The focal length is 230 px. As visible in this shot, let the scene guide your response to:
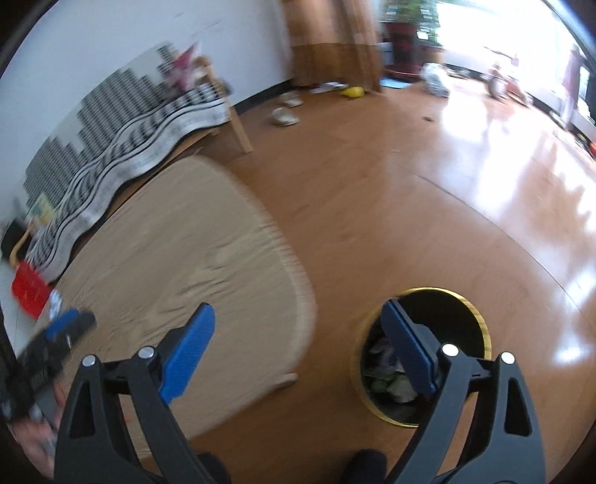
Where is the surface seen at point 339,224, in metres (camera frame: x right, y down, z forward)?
(0.140, -0.066, 0.780)

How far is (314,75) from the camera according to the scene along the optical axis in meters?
1.569

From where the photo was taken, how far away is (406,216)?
2.397 ft

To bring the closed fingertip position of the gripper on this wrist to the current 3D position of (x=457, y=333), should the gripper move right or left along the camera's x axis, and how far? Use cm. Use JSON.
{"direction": "right", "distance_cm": 31.1}

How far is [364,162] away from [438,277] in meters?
0.592

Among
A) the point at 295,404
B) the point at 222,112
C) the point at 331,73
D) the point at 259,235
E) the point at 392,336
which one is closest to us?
the point at 392,336

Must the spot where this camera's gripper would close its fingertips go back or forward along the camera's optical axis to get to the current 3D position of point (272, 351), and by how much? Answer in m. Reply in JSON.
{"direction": "forward", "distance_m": 0.054}

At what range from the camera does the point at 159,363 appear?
64 millimetres

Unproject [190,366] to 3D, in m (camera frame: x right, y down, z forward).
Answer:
(-0.046, 0.051, 0.078)

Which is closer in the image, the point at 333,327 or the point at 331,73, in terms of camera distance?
the point at 333,327

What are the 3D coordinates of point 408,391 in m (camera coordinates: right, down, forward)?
(0.246, 0.331, 0.389)

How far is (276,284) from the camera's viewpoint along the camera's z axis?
22.0 cm

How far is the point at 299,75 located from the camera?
1602mm

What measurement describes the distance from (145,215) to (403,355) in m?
0.458

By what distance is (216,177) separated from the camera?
1.183ft

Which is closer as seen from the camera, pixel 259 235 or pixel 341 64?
pixel 259 235

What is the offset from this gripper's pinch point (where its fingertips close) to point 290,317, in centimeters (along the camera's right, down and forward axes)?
(-0.9, 3.0, 6.9)

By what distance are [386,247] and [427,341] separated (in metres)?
0.653

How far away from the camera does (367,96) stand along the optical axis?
134.2cm

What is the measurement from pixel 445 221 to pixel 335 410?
0.689 m

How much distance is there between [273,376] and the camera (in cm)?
17.0

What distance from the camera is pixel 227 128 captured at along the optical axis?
5.071 ft

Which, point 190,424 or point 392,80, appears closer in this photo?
point 190,424

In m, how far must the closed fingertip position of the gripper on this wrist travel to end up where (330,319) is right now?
0.517

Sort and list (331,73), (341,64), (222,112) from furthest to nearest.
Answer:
(331,73) → (341,64) → (222,112)

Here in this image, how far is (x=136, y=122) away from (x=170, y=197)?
3.906 ft

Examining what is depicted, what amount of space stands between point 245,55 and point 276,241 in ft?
6.331
